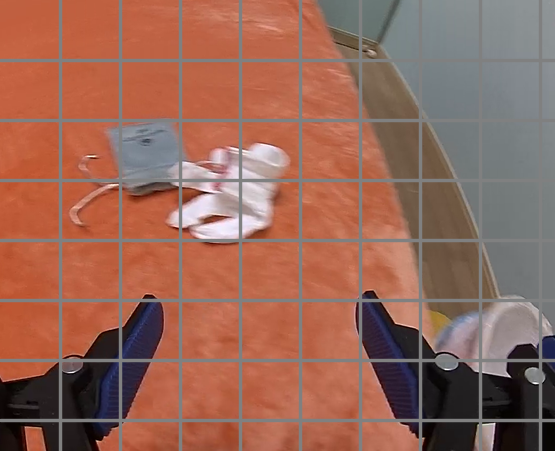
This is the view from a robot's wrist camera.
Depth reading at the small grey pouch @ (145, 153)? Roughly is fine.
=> 13 in
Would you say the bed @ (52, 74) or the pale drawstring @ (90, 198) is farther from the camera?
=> the bed
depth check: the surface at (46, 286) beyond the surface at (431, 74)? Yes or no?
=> no
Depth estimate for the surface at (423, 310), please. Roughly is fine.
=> 13 in
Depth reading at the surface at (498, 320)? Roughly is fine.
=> 14 in
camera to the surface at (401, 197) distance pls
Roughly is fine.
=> 46 in
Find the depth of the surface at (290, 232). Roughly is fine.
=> 13 in
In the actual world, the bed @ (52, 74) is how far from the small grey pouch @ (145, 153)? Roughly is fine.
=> 9 in
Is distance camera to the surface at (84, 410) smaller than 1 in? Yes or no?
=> no
